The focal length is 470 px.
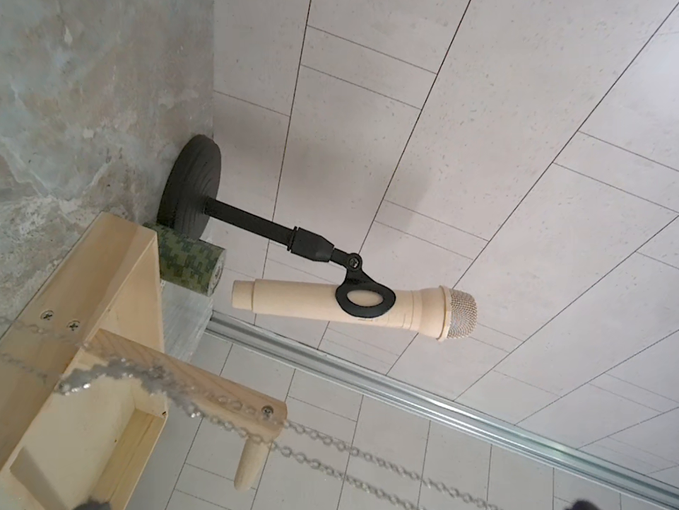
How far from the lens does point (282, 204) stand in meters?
0.58

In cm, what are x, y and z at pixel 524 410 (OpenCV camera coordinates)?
(31.2, 24.6, 81.1)

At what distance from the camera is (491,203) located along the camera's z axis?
0.50m

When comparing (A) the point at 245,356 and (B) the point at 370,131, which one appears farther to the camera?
(A) the point at 245,356

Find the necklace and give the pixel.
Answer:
[119,368]

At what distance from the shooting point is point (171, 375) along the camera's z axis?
254 millimetres

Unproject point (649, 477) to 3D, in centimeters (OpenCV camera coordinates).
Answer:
(56.3, 37.7, 87.6)

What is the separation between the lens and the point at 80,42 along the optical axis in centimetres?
21.8

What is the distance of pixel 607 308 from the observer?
580 millimetres

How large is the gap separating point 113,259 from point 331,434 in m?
0.60

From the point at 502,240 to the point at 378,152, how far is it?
17.2 cm

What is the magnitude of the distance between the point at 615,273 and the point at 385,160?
0.29 meters

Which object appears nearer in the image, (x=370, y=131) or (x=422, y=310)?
(x=422, y=310)

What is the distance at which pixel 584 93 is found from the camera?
39.8cm

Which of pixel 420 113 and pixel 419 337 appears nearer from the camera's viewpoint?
pixel 420 113

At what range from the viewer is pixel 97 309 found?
0.26m

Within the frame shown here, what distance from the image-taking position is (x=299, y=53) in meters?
0.43

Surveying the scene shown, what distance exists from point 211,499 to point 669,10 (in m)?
0.75
